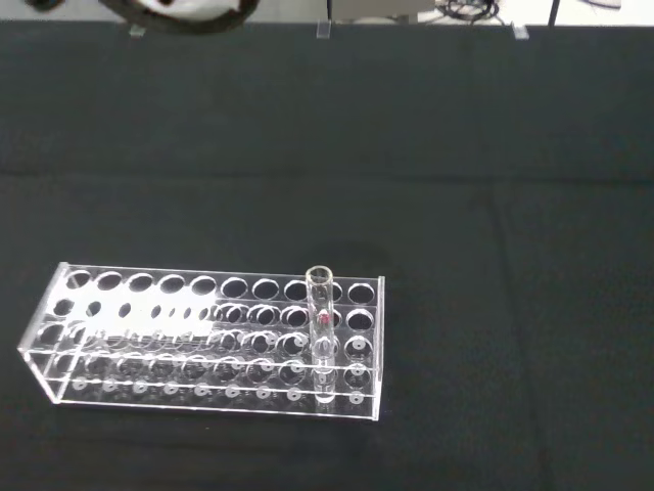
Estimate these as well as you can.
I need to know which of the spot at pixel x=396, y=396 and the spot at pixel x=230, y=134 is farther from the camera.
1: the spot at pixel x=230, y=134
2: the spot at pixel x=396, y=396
1
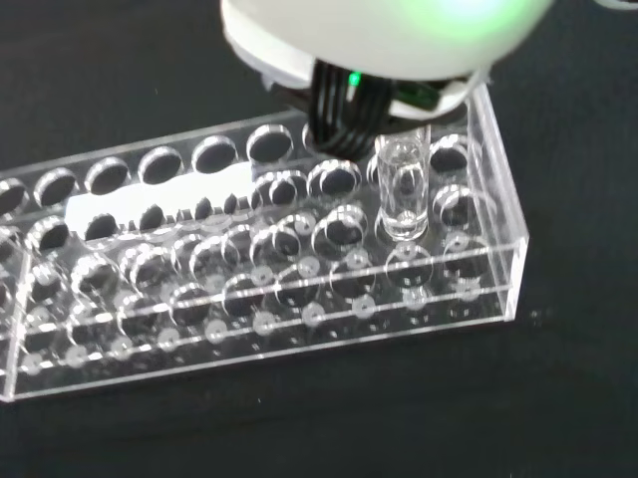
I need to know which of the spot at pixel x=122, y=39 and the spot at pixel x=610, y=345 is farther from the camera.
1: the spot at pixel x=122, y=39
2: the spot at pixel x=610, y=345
1
